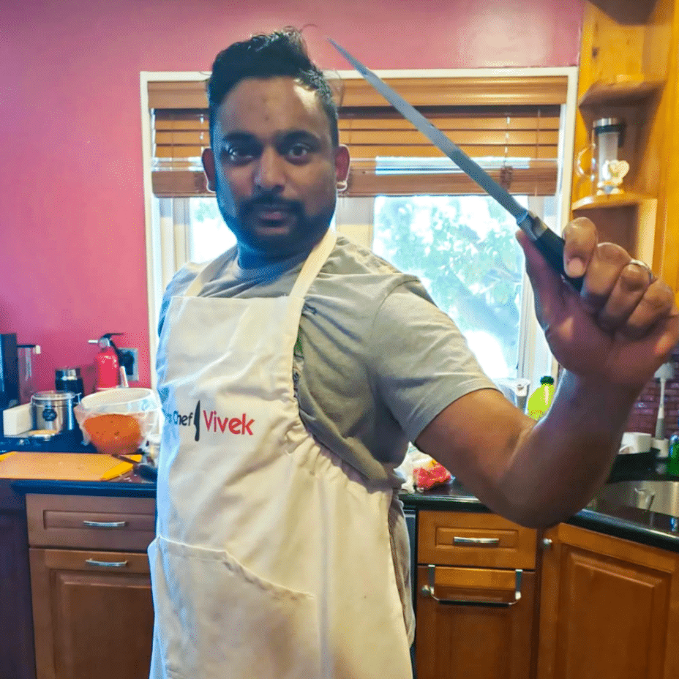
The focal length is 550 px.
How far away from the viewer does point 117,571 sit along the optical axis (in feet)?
5.00

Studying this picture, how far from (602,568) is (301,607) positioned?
0.96 meters

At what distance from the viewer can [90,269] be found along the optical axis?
6.69ft

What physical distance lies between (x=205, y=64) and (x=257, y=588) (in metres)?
1.82

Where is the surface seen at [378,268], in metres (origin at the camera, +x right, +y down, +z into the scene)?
(0.06, -0.10, 0.80)

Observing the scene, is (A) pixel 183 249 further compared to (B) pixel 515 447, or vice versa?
(A) pixel 183 249

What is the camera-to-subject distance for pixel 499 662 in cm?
146

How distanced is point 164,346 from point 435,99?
1414 millimetres

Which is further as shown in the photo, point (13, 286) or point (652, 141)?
point (13, 286)

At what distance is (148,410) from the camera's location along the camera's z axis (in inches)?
69.3

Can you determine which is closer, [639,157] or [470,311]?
[639,157]

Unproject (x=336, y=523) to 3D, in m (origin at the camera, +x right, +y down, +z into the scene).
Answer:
(0.00, 0.24, 0.72)

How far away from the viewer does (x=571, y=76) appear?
1.83 m

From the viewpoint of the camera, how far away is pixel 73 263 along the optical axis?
2040 mm

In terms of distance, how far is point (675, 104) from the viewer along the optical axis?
1491mm

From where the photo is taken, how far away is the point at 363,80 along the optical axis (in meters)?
1.87

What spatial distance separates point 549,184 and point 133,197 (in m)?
1.45

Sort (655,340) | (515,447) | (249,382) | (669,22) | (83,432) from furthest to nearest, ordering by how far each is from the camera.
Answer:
(83,432)
(669,22)
(249,382)
(515,447)
(655,340)

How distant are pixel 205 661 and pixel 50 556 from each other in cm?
101

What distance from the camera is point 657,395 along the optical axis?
1.83m

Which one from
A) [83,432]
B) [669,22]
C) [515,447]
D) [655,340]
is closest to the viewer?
[655,340]

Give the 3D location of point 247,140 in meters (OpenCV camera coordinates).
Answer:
(-0.13, -0.28, 0.78)

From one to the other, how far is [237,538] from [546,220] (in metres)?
1.66
